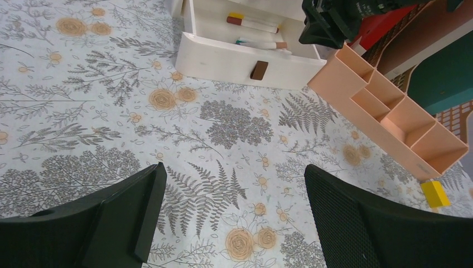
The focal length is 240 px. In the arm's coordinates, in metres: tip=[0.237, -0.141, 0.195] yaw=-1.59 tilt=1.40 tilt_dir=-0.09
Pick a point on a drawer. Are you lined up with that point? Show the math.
Drawer: pixel (216, 60)
Where the gripper would land if lowered straight down: (181, 220)
Gap right in the picture ≈ 0.019 m
Gap up in the picture ≈ 0.238 m
Picture right, in the arm's axes = (cos(yaw), sin(yaw)) = (cos(-1.59), sin(-1.59)) = (-0.019, -1.000)
Picture up, in the arm's axes = (-sin(yaw), cos(yaw)) = (1.000, -0.019)
Move = gap right · picture right + gap up · picture up = 0.019 · (-0.019, -1.000) + 0.238 · (1.000, -0.019) = (0.238, -0.024) m
New position = tip + move = (0.237, -0.141) + (0.238, -0.024) = (0.475, -0.165) m
Length of the move = √(0.238² + (-0.024)²) = 0.239 m
Lined up (within 0.02 m)? 0.239 ≥ 0.02, so no
